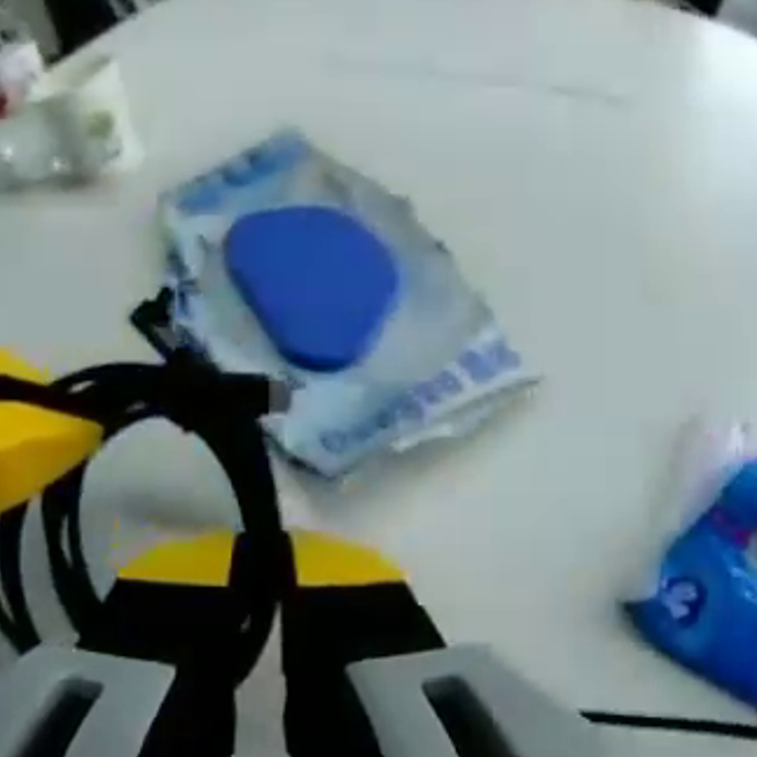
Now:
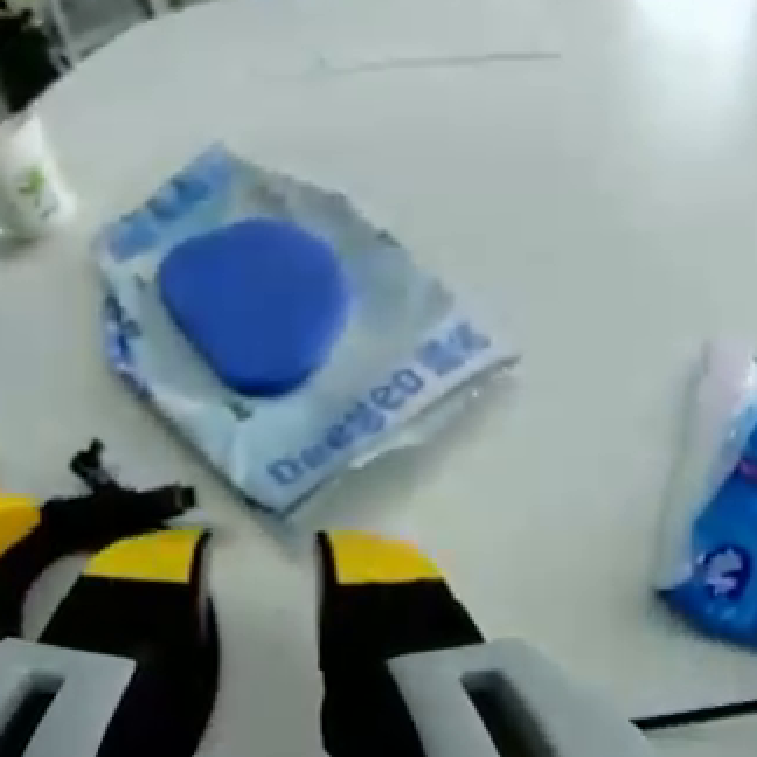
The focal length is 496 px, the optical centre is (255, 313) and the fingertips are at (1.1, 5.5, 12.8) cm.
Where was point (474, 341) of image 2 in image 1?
[507, 357]
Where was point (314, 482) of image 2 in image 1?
[358, 456]
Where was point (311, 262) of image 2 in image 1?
[370, 257]
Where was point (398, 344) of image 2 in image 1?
[441, 347]
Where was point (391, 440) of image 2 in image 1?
[429, 430]
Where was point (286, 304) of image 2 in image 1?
[343, 291]
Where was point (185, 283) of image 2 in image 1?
[251, 253]
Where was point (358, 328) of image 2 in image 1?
[408, 325]
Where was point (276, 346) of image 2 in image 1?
[332, 328]
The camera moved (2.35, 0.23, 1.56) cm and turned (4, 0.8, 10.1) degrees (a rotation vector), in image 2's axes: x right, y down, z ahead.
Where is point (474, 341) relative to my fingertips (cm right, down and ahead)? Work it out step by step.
Match in image 1: (507, 357)
Lens distortion: too large to triangulate
Estimated depth ≈ 16.2 cm
Right of the camera ≈ 7.7 cm
Down from the camera ≈ 1.0 cm
Offset = (right, down, depth) - fingertips = (7.7, 1.0, 16.2) - (1.1, 5.5, 12.8) = (6.6, -4.5, 3.4) cm
Between the fingers? no
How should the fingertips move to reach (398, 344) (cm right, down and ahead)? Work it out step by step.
Match in image 1: (441, 347)
Lens distortion: too large to triangulate
Estimated depth ≈ 17.3 cm
Right of the camera = (x - centre x) × depth / focal length = (398 - 255) × 17.3 / 496 = 5.0 cm
Down from the camera = (y - centre y) × depth / focal length = (344 - 313) × 17.3 / 496 = 1.1 cm
Offset = (right, down, depth) - fingertips = (5.0, 1.1, 17.3) - (1.1, 5.5, 12.8) = (3.9, -4.4, 4.5) cm
Between the fingers? no
